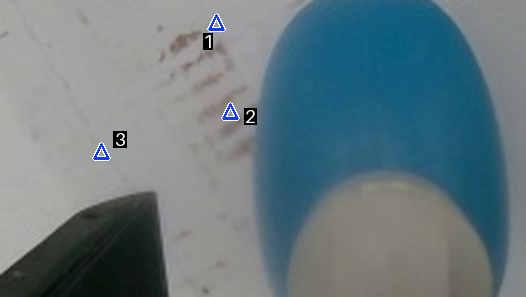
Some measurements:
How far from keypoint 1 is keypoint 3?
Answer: approximately 8.5 cm
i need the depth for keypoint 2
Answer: approximately 27.8 cm
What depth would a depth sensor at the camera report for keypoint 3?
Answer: approximately 29.2 cm
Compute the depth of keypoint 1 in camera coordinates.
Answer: approximately 27.2 cm
